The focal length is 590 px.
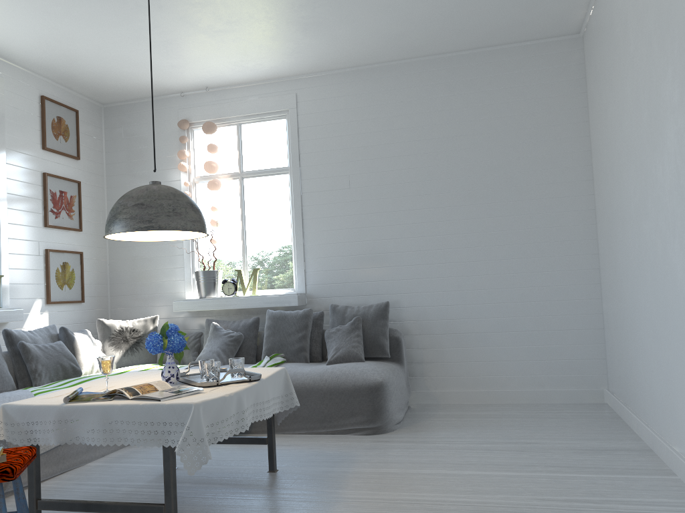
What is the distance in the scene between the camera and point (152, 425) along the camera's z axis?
110 inches

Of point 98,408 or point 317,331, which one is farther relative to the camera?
point 317,331

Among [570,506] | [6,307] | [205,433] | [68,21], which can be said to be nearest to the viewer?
[205,433]

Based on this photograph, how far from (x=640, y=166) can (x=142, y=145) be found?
5.51 metres

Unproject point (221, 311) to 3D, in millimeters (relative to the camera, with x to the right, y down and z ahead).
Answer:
(-1402, 513, 6851)

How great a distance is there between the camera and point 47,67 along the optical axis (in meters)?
6.11

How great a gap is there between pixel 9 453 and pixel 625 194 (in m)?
4.33

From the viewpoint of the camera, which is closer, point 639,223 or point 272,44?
point 639,223

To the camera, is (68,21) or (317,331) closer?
(68,21)

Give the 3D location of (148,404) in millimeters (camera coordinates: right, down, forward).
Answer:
(-918, 649, 2801)

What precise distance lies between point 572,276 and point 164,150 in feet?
15.8

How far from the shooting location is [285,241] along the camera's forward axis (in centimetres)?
676

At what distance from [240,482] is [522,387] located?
10.8 ft

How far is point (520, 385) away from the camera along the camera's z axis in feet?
19.7

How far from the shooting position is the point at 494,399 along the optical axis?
6046 millimetres

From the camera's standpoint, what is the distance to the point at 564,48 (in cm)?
601

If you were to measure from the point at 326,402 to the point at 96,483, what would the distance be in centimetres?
189

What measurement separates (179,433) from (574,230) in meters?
4.56

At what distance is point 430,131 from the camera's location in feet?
20.7

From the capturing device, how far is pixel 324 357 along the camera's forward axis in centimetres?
607

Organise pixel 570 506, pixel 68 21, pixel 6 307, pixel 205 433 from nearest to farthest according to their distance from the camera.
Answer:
pixel 205 433 → pixel 570 506 → pixel 68 21 → pixel 6 307

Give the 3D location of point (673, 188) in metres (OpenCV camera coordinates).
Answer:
(1.87, -0.45, 3.34)

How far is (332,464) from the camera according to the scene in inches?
164
